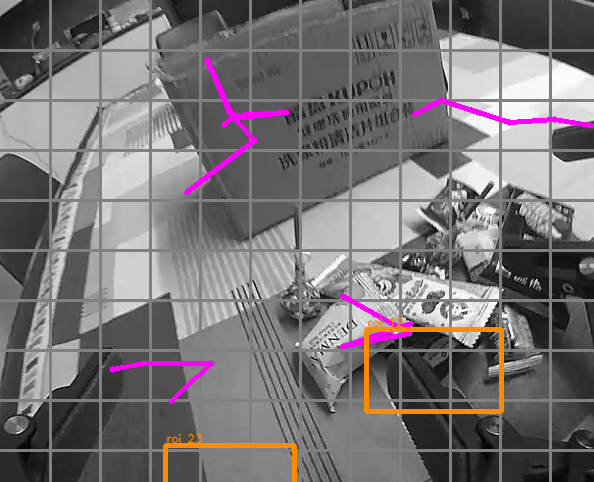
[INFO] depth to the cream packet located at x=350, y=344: 18.0 cm
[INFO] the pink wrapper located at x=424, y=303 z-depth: 18.5 cm
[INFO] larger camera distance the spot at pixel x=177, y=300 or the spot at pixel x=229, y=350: The spot at pixel x=177, y=300
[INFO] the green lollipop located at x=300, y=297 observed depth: 22.7 cm
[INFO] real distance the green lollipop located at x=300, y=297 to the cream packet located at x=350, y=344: 5.6 cm
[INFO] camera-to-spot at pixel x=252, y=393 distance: 20.7 cm
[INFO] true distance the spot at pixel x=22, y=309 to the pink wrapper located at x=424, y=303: 42.1 cm
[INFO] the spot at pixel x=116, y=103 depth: 104.8 cm
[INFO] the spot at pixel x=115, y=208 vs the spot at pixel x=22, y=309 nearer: The spot at pixel x=22, y=309
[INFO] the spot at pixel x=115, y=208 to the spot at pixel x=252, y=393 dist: 34.6 cm
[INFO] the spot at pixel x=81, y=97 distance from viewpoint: 168.2 cm
